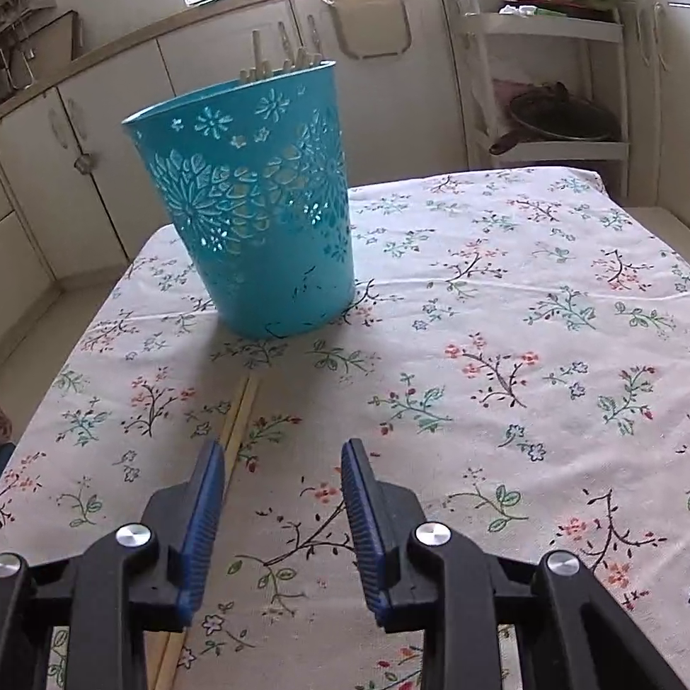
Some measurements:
Could you tell me the width of the blue basket? [centimetres] Answer: 10.5
Identify whichever of the blue basket and the pan located at x=545, y=114 lies farther from the camera. Answer: pan
How long would a straight line from the blue basket located at x=242, y=162 to the pan located at x=545, y=114 be? [centimetres] Answer: 96.8
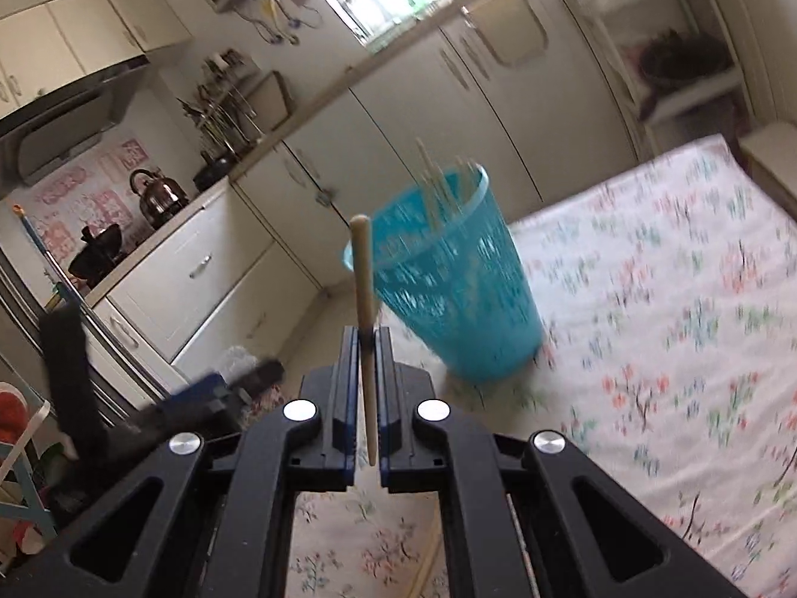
Identify whichever of the kettle and the blue basket lies farther from the camera. Answer: kettle
How long would a straight line from the blue basket located at x=455, y=284 to the kettle located at x=162, y=197 be? [centimetres] Answer: 166.0
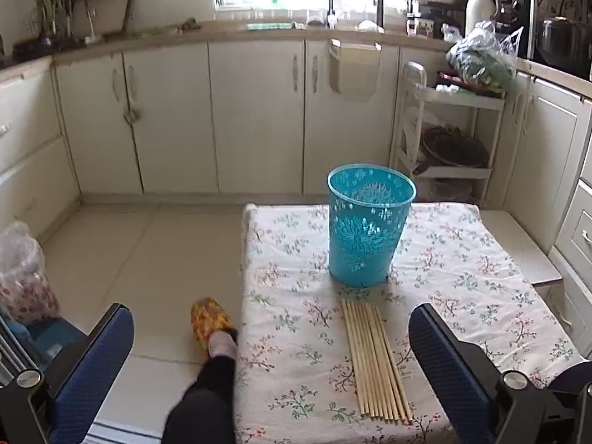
Identify whichever of the teal plastic basket and the flowered cloth lies farther from the camera. Answer: teal plastic basket
How long would a straight line from the flowered cloth located at x=297, y=420 to the teal plastic basket located at x=359, y=244 be? [centimetres] Answer: 25.5
